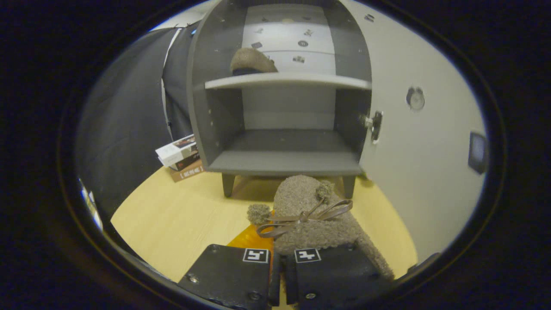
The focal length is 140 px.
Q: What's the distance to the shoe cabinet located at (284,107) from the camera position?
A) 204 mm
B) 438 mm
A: B
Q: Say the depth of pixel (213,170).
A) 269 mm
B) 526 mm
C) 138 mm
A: A
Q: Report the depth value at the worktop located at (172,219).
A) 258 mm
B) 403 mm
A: A
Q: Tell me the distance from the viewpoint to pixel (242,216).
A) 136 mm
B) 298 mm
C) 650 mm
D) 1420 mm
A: B
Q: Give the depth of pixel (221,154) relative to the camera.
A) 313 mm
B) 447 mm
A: A
